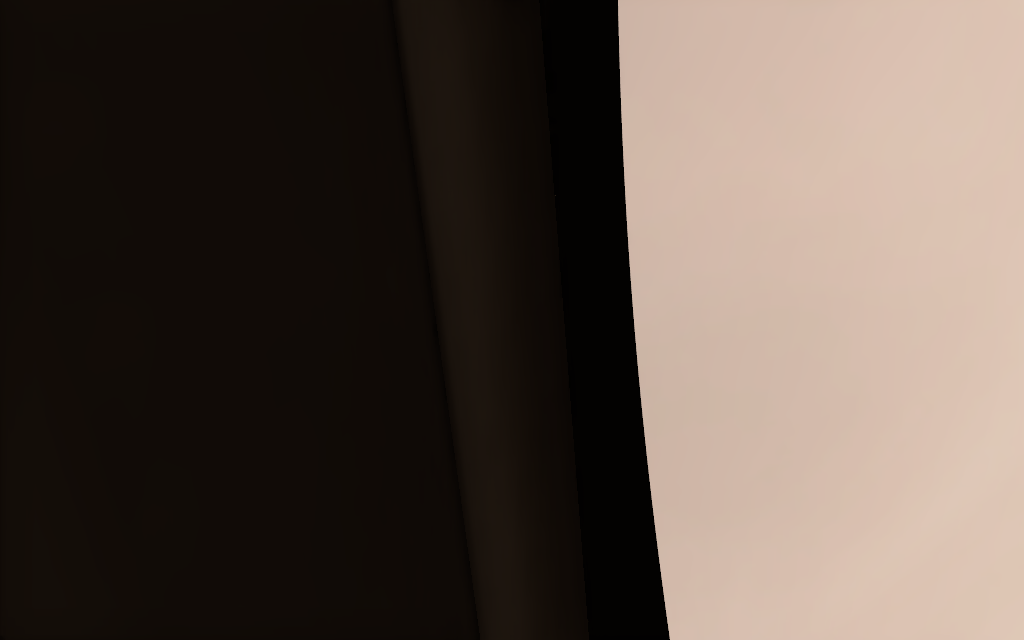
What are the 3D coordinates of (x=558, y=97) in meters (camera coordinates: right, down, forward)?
(0.008, -0.036, 0.094)

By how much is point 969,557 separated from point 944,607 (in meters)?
0.040

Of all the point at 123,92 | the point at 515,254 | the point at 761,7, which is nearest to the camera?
the point at 123,92

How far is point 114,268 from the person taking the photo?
130mm

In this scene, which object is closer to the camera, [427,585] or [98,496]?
[98,496]

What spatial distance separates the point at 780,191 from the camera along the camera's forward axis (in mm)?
321

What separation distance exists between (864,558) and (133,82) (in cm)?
45.4

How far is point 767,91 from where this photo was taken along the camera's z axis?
0.308 m

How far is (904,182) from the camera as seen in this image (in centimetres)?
31.6

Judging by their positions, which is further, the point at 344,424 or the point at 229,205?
the point at 344,424

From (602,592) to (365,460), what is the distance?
0.223 metres

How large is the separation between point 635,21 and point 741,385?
0.214 metres

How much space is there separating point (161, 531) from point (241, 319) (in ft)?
0.214

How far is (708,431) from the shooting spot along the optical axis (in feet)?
1.190

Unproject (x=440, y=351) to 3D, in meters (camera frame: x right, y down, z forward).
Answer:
(-0.057, 0.025, 0.465)

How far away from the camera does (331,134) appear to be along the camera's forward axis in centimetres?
26.7

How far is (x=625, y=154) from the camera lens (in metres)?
0.321

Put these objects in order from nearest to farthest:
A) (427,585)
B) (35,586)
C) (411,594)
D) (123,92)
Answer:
1. (35,586)
2. (123,92)
3. (411,594)
4. (427,585)

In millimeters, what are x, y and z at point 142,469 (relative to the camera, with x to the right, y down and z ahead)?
(-84, 34, 133)

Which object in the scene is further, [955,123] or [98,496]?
[955,123]

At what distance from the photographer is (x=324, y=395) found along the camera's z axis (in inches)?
9.30

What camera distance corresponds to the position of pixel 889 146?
1.023 ft

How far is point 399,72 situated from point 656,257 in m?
0.221
